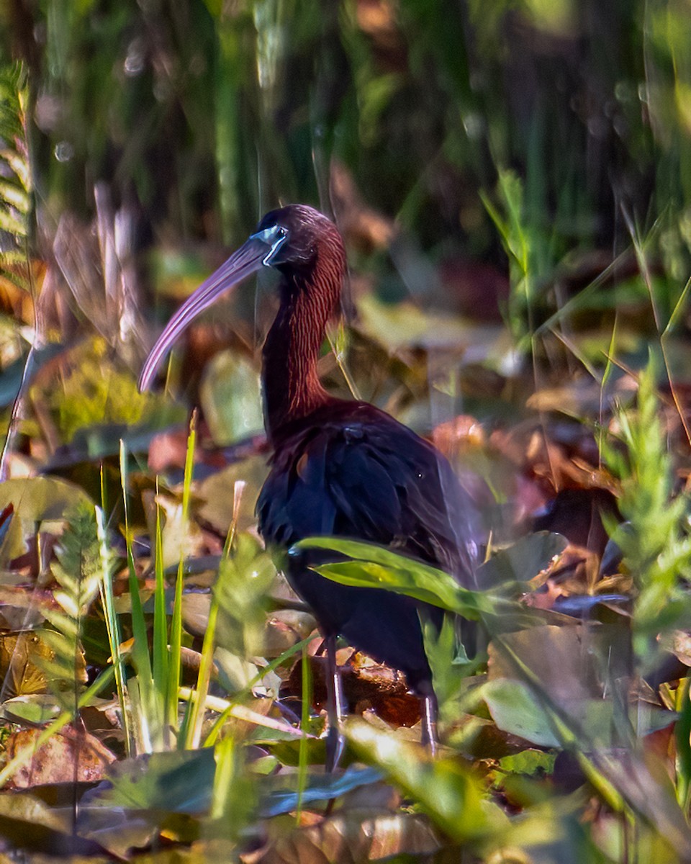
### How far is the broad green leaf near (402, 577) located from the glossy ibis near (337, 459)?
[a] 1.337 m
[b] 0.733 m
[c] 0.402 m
c

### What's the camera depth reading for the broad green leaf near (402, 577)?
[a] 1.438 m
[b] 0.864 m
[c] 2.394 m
b

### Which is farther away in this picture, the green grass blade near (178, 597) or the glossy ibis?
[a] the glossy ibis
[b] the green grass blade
a

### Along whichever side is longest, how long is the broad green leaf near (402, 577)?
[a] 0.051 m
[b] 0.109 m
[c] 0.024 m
b

